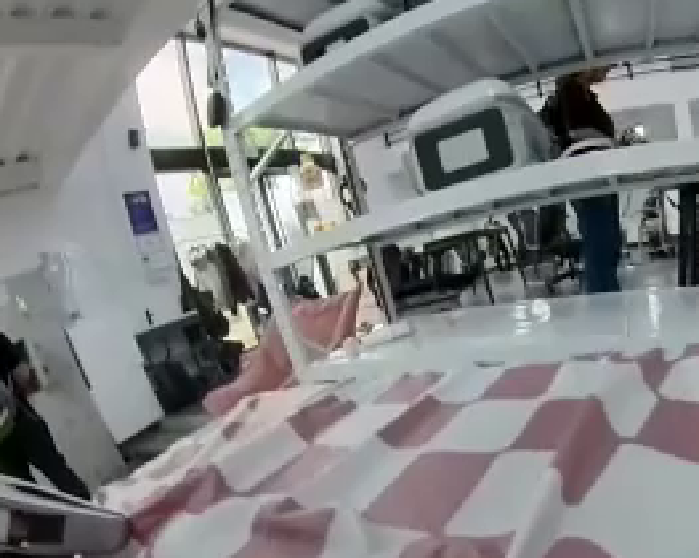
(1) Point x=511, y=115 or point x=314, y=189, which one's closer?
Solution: point x=511, y=115
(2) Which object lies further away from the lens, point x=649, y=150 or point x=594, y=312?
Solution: point x=594, y=312
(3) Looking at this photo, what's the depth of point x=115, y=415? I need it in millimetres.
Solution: 3510
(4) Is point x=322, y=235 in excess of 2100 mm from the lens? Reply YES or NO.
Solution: NO
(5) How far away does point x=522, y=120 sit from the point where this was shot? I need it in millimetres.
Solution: 940
